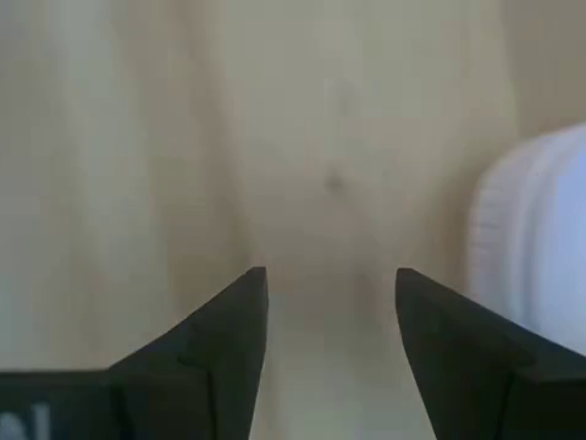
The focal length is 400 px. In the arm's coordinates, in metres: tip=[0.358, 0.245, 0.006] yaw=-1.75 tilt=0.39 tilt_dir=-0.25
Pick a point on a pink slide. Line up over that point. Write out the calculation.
Pink slide: at (585, 245)
Spot straight below the gripper: (334, 279)
Error right in the image ≈ 0.075 m
Error up in the image ≈ 0.012 m
Image right, in the arm's axes = (cos(yaw), sin(yaw)) = (cos(-1.75), sin(-1.75)) = (-0.178, -0.984)
Image up, in the arm's axes = (-sin(yaw), cos(yaw)) = (0.984, -0.178)
Move = error right × image right + error up × image up = 0.075 × (-0.178, -0.984) + 0.012 × (0.984, -0.178) = (-0.002, -0.076) m
Target = tip + move = (0.358, 0.245) + (-0.002, -0.076) = (0.356, 0.169) m
Distance to move = √((-0.002)² + (-0.076)²) = 0.076 m
Lined up before moving (within 0.02 m)? 0.076 ≥ 0.02, so no
